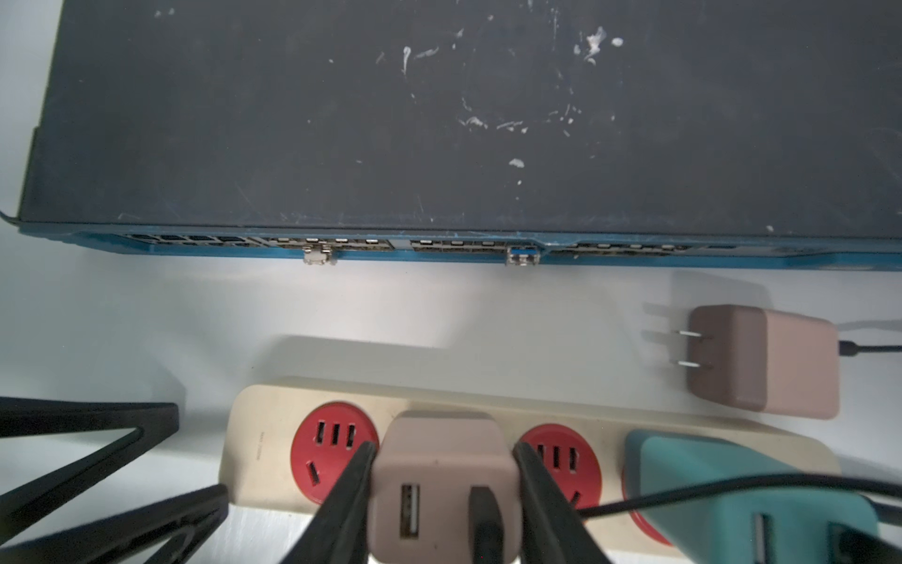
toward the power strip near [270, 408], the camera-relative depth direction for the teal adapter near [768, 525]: farther
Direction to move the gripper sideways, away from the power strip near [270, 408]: right.
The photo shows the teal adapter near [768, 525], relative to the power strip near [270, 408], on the right.
